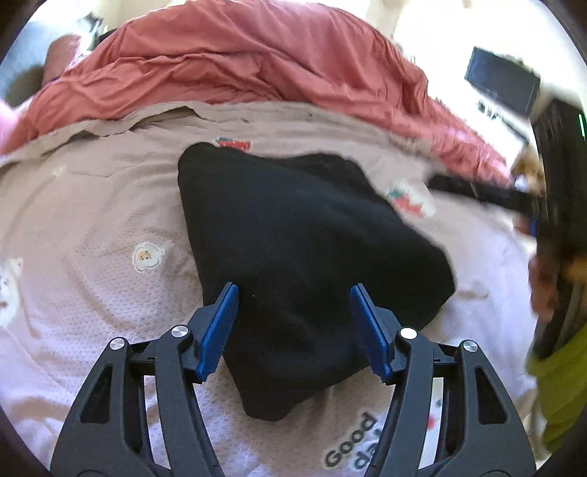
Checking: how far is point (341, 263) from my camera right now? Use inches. approximately 5.6 inches
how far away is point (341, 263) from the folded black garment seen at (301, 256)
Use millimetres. approximately 28 millimetres
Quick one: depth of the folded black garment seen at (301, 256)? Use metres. approximately 0.133 metres
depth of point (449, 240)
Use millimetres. approximately 280 millimetres
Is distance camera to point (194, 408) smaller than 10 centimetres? yes
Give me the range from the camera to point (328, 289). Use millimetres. approximately 131 millimetres
